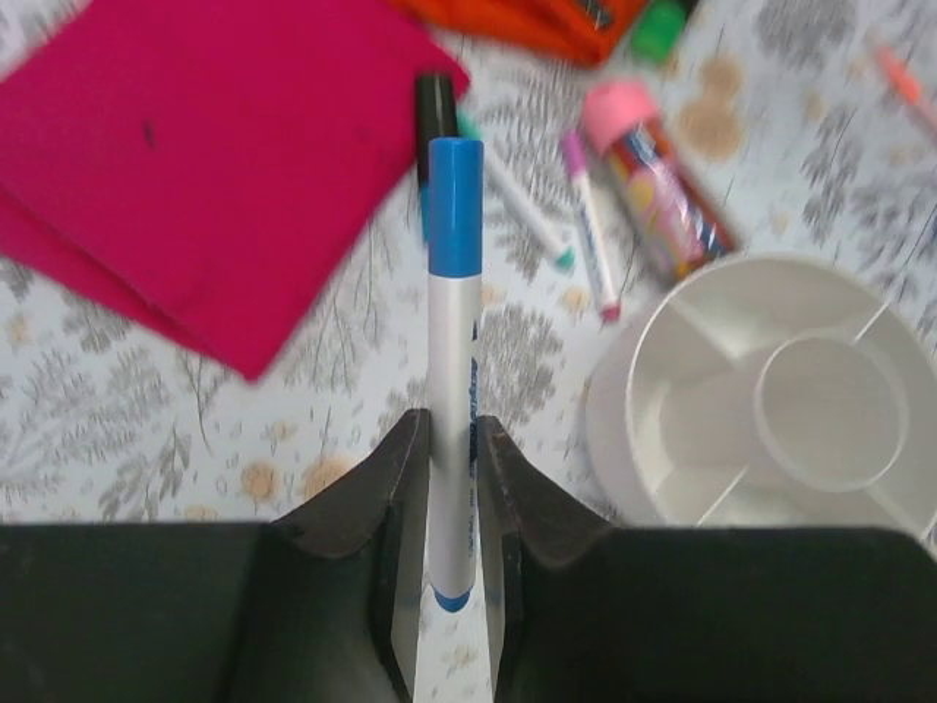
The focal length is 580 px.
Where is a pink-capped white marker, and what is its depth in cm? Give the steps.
Position in the image: (571, 145)
Opposite edges: (569, 131), (611, 322)
Size in pixels = √((611 - 569)² + (322 - 131)²) = 196 px
Physical size ≈ 12.4 cm
Depth = focal length · physical size / size in pixels = 580 · 12.4 / 196 = 36.7 cm
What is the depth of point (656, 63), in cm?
38.5
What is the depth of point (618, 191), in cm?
36.6
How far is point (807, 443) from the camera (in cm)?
24.6
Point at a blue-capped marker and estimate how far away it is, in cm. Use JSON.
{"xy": [457, 160], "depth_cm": 12.4}
